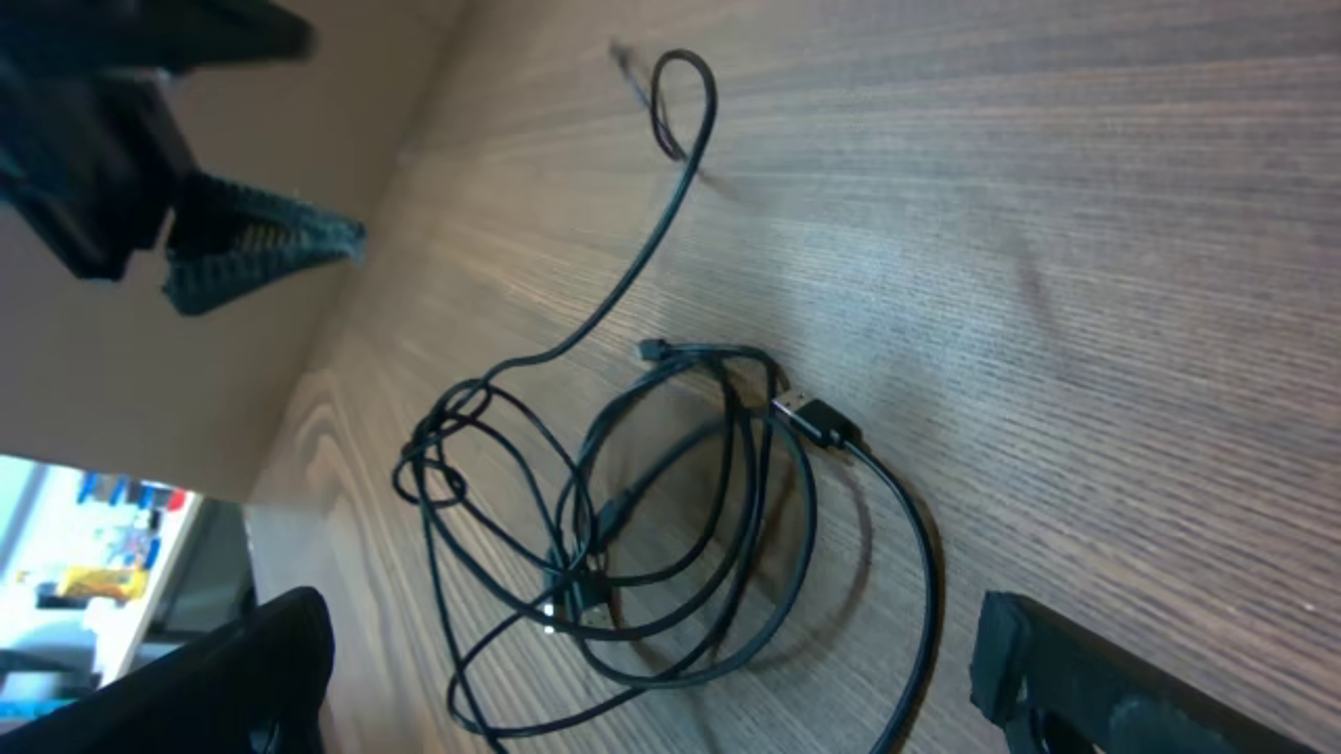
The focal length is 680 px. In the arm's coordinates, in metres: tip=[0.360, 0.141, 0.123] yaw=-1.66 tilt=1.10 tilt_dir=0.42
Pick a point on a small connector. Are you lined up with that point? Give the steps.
Small connector: at (826, 428)
Going straight down, the gripper lands at: (1016, 668)
Offset right in the image ≈ -0.047 m
Offset up in the image ≈ 0.081 m
Image right, in the arm's axes = (cos(yaw), sin(yaw)) = (cos(-1.66), sin(-1.66)) = (-0.089, -0.996)
Image up, in the arm's axes = (-sin(yaw), cos(yaw)) = (0.996, -0.089)
Move = offset right × image right + offset up × image up = -0.047 × (-0.089, -0.996) + 0.081 × (0.996, -0.089) = (0.085, 0.040) m
New position = tip + move = (0.360, 0.141) + (0.085, 0.040) = (0.445, 0.181) m
Length of the move = √(0.085² + 0.040²) = 0.094 m
Lined up (within 0.02 m)? 0.094 ≥ 0.02, so no
